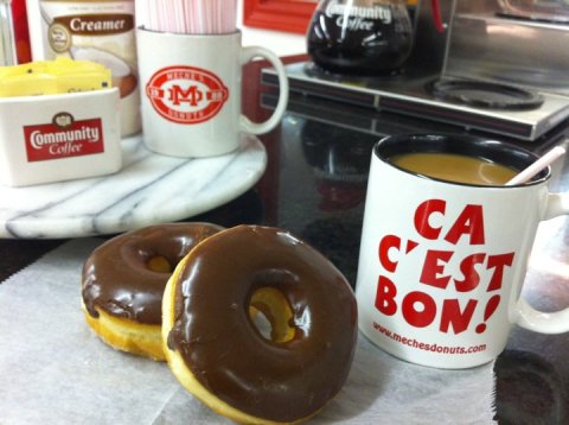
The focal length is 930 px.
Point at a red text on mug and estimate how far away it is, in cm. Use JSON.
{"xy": [440, 273], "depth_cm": 47.5}
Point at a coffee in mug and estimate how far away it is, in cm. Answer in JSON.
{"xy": [455, 167], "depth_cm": 51.1}
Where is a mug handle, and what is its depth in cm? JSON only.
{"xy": [282, 90], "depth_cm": 71.0}
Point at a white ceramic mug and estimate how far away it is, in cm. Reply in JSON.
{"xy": [198, 92], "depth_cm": 65.4}
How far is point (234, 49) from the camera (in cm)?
66.2
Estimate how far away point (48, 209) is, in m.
0.569
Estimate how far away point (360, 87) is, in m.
0.876
